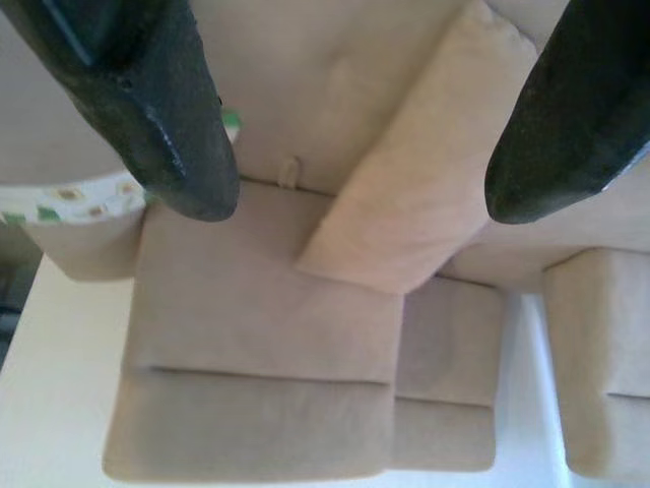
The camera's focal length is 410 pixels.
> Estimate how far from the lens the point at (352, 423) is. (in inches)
33.9 in
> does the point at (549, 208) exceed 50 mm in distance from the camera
yes
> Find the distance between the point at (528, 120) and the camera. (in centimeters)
8.2 cm
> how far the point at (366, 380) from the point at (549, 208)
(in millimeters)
868 mm
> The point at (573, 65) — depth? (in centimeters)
6.7 cm
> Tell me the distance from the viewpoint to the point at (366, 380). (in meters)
0.894 m
